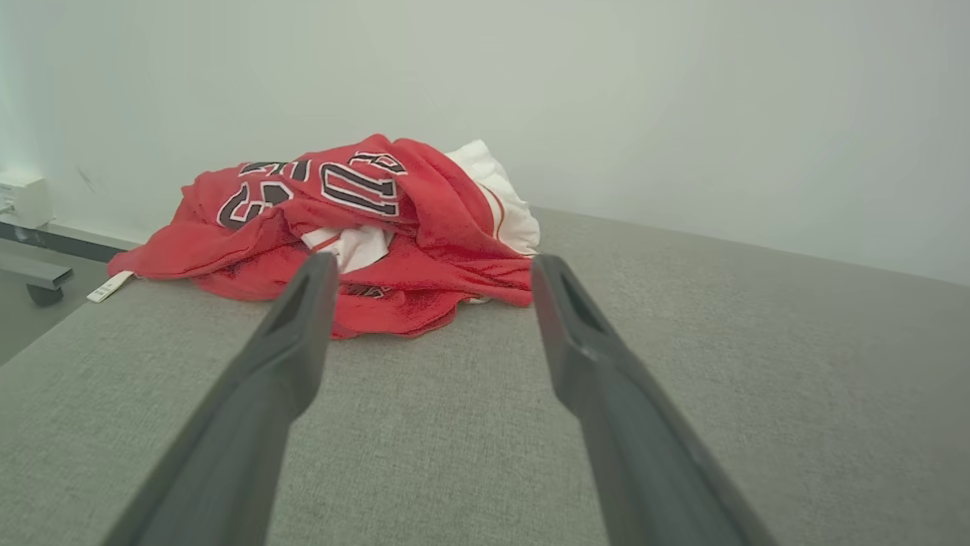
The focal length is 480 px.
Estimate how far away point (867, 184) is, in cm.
58.4
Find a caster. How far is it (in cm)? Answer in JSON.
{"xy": [48, 296], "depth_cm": 74.4}
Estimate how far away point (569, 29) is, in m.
0.582
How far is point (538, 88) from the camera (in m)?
0.618
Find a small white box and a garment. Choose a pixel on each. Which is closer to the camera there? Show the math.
Small white box: pixel (19, 195), depth ~ 79.8 cm
Garment: pixel (376, 223), depth ~ 31.8 cm
Comparison: 31.8 < 79.8
Answer: garment
